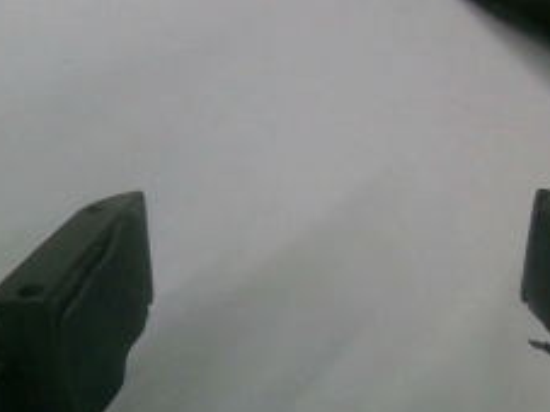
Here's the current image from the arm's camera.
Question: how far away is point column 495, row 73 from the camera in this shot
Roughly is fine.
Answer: 0.19 m

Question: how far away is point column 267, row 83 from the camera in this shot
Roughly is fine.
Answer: 0.17 m

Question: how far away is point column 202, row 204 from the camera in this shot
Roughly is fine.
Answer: 0.14 m

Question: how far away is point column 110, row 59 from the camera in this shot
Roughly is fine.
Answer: 0.16 m

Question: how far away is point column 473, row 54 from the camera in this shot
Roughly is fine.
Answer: 0.19 m

